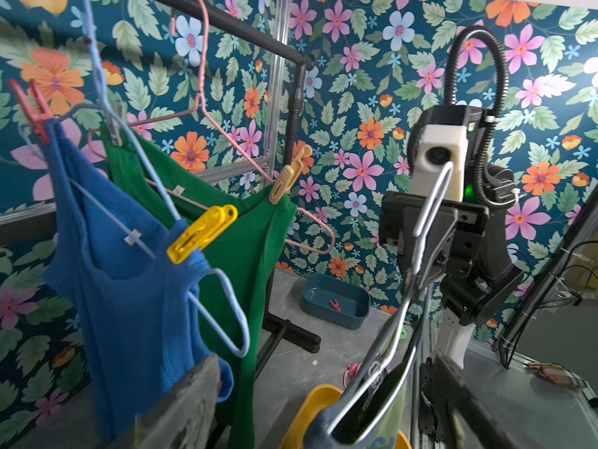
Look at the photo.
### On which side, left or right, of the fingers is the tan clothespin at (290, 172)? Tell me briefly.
Easy: left.

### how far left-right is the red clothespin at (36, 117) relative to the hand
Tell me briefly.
From here, 0.300 metres left.

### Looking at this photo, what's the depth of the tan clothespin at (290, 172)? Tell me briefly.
Estimated at 0.276 metres.

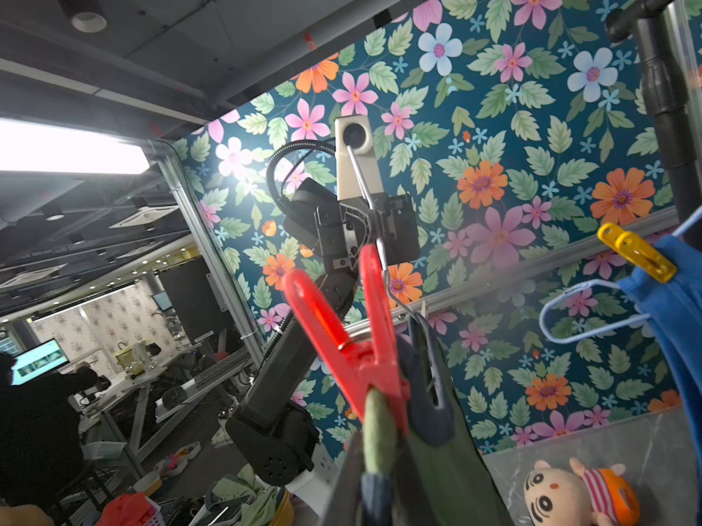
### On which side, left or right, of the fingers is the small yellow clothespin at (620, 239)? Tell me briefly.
Easy: right.

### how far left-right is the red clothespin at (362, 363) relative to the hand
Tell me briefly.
From here, 0.003 metres left.

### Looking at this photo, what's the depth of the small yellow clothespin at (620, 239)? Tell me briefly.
Estimated at 0.203 metres.

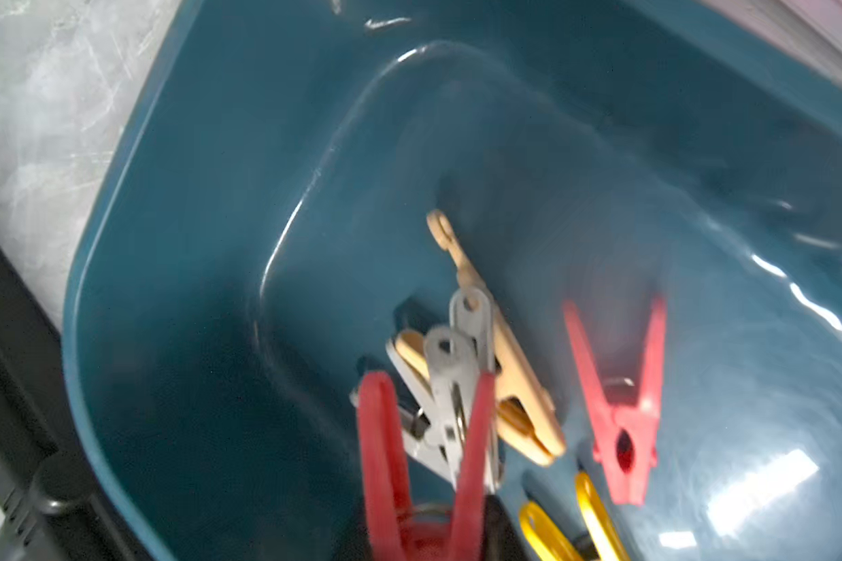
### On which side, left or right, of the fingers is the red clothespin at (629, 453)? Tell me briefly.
Easy: right.

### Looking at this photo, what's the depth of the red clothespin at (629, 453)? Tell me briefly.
Estimated at 0.130 metres.

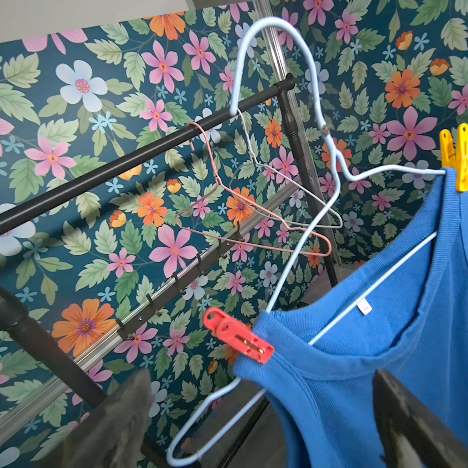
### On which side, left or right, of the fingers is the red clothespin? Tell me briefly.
Easy: left.

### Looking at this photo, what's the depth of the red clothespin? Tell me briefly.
Estimated at 0.169 metres.

